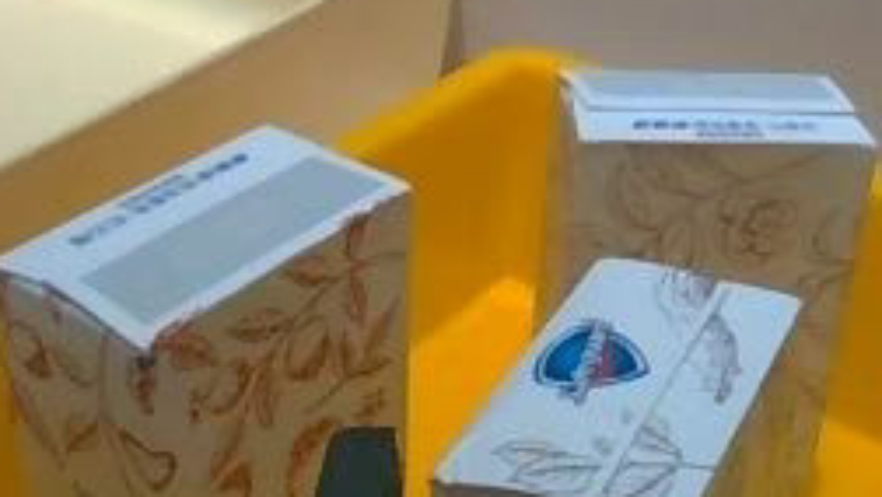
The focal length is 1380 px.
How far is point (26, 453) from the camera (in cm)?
22.3
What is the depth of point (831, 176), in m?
0.273
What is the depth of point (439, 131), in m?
0.336
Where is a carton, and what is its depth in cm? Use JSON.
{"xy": [201, 323], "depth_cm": 20.2}
